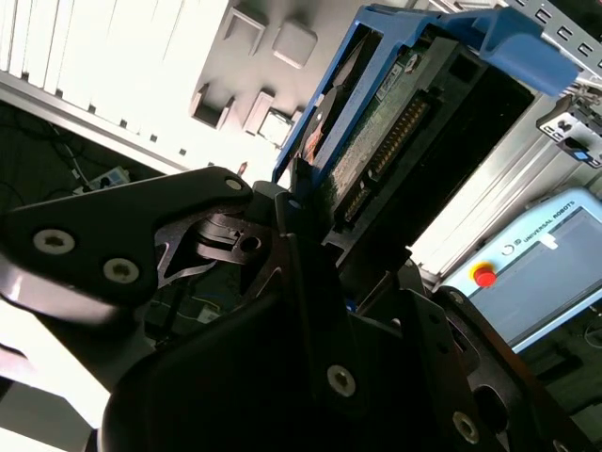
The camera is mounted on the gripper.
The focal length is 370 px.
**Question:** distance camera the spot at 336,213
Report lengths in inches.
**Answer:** About 4.7 in

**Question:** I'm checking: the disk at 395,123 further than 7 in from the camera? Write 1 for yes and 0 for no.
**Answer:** 0

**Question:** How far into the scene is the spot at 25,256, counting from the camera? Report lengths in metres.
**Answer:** About 0.062 m

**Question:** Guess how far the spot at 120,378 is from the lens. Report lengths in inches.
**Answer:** About 2.4 in

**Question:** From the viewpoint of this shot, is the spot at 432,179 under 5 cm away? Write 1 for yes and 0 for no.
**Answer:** 0

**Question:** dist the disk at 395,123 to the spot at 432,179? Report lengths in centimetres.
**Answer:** About 1.9 cm

